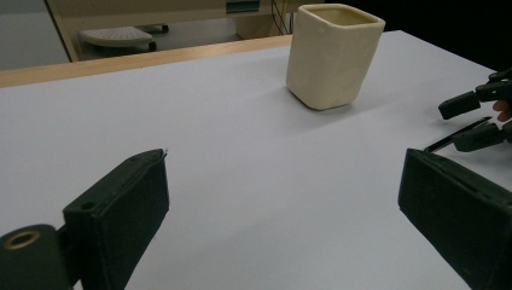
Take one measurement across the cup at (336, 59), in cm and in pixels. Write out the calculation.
Physical size ≈ 9.6 cm
Endpoints: (292, 43), (367, 70)
Size in the image = √((367 - 292)² + (70 - 43)²) = 80 px
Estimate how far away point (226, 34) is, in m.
2.08
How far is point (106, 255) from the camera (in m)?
0.06
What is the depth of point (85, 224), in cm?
5.8
